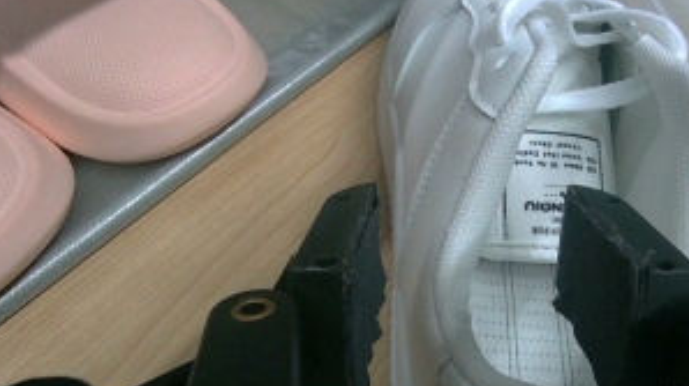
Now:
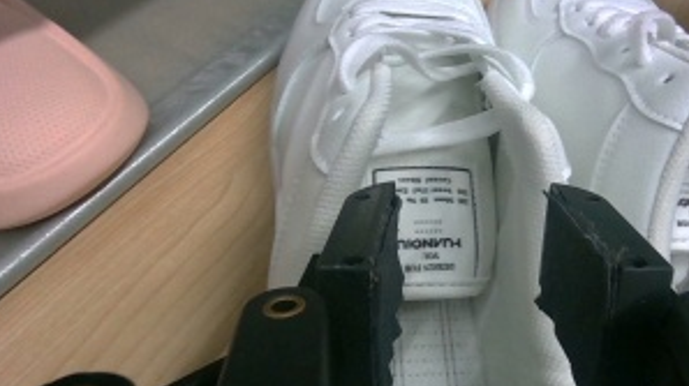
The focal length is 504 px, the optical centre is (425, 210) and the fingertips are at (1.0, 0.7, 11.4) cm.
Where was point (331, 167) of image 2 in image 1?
[498, 113]
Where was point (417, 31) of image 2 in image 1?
out of view
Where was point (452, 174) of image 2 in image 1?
[581, 142]
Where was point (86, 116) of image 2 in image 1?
[216, 61]
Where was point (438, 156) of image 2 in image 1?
[568, 122]
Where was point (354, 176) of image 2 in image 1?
[520, 128]
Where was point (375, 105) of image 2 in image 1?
[545, 58]
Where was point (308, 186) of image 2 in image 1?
[467, 131]
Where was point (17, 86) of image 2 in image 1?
[154, 27]
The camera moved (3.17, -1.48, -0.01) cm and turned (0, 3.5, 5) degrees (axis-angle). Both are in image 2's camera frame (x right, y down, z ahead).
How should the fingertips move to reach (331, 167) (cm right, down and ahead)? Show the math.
In image 1: (498, 113)
Lens distortion: small
With the camera's turn undone = (498, 113) rotated by (0, -3.5, -5) degrees = (458, 109)
Parallax in x = 458 − 331 = 127 px
Pixels from centre = 458 − 425 = 33 px
Depth = (focal length × move right − pixels from centre × move ahead) ÷ parallax = (504 × 3.17 − 33 × (-0.01)) ÷ 127 = (1597.68 − (-0.33)) ÷ 127 = 1598.01 ÷ 127 = 12.6 cm
Right of the camera = (x − centre x) × depth ÷ focal length = (331 − 425) × 12.6 ÷ 504 = -2.3 cm
Down from the camera = (y − centre y) × depth ÷ focal length = (167 − 210) × 12.6 ÷ 504 = -1.1 cm
From the fingertips = (right, down, depth) − fingertips = (-2.3, -1.1, 12.6) − (1.0, 0.7, 11.4) = (-3.3, -1.8, 1.2) cm
Between the fingers? no
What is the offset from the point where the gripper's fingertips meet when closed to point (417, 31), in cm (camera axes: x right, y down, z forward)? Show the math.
In image 1: out of view, so can't triangulate
Estimated depth ≈ 17.8 cm
Right of the camera = (x − centre x) × depth ÷ focal length = (417 − 425) × 17.8 ÷ 504 = -0.3 cm
Down from the camera = (y − centre y) × depth ÷ focal length = (31 − 210) × 17.8 ÷ 504 = -6.3 cm
From the fingertips = (right, down, depth) − fingertips = (-0.3, -6.3, 17.8) − (1.0, 0.7, 11.4) = (-1.3, -7.0, 6.4) cm
Between the fingers? no
